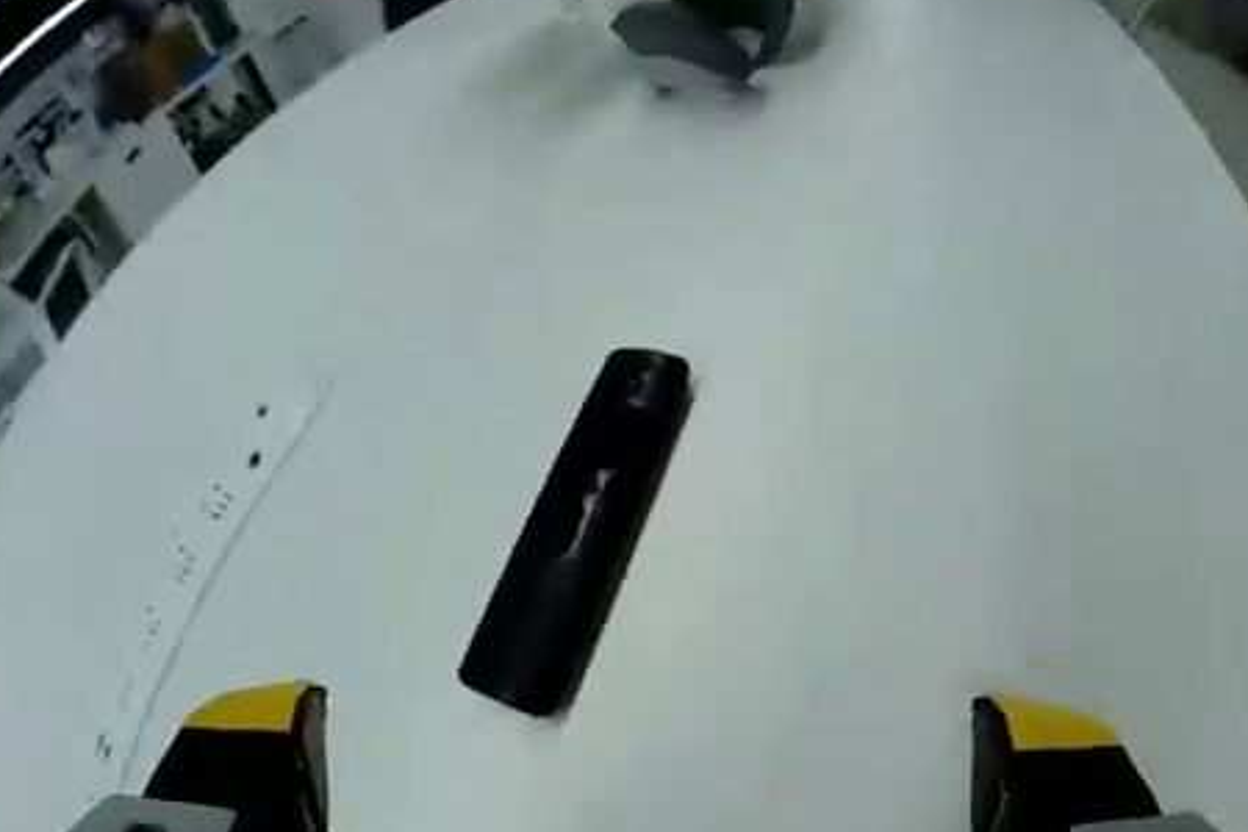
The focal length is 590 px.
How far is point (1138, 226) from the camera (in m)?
0.27
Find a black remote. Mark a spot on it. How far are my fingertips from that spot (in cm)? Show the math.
Where the fingertips would meet: pixel (645, 630), depth ≈ 12.4 cm
Black remote: pixel (550, 605), depth ≈ 19.4 cm
Ahead = object depth − fingertip depth = 19.4 − 12.4 = 7.0 cm
Right of the fingertips ≈ -3.4 cm
Down from the fingertips ≈ 2.0 cm
Straight-line distance = √(ahead² + right² + down²) = √(7.0² + (-3.4)² + 2.0²) = 8.0 cm
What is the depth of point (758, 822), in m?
0.15
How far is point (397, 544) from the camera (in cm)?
22.9
